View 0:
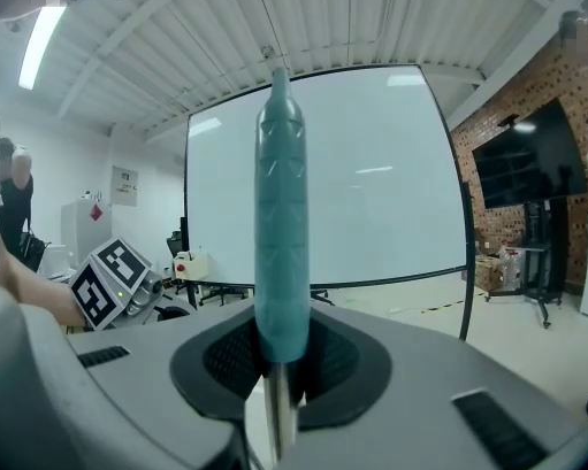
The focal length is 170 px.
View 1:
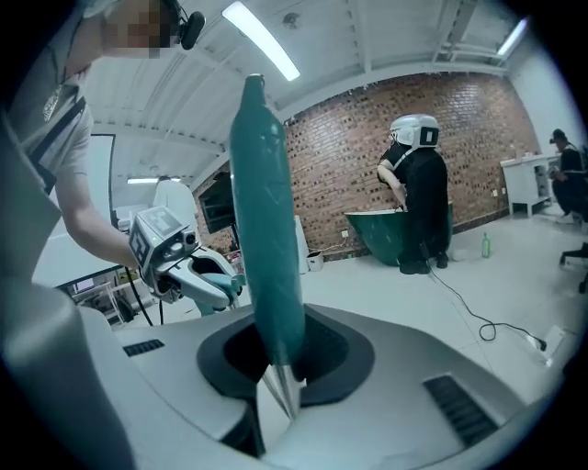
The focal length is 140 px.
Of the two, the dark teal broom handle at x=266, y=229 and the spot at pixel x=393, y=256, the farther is the spot at pixel x=393, y=256.
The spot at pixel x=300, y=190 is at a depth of 2.05 m.
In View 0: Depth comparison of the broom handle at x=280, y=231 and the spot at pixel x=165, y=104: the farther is the spot at pixel x=165, y=104.
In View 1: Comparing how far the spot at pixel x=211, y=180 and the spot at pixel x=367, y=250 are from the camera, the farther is the spot at pixel x=211, y=180.
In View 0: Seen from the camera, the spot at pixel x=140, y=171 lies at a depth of 2.07 m.
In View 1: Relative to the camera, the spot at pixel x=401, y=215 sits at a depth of 1.02 m.
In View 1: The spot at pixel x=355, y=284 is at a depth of 1.22 m.
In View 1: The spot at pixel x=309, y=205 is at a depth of 2.03 m.
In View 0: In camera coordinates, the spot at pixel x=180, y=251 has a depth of 2.48 m.
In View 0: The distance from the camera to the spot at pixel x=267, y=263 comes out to 0.07 m.
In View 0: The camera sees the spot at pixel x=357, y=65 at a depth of 1.39 m.
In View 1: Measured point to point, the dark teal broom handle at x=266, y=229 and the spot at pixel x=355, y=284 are 1.41 m apart.
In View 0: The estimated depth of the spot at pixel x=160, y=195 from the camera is 2.51 m.
